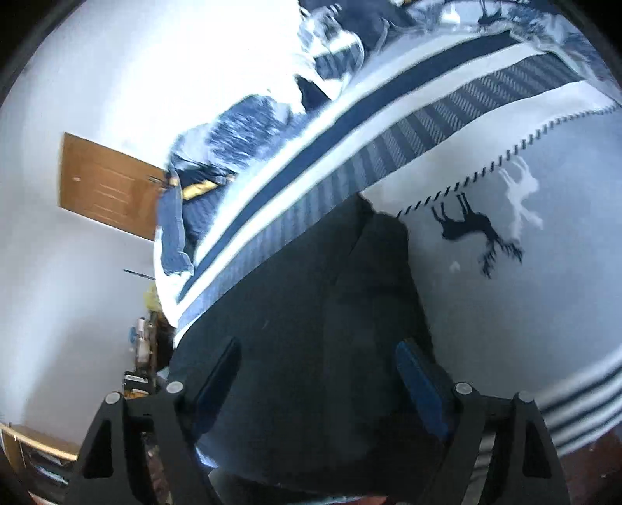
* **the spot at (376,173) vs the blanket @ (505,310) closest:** the blanket @ (505,310)
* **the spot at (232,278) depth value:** 582mm
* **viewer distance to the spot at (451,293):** 205mm
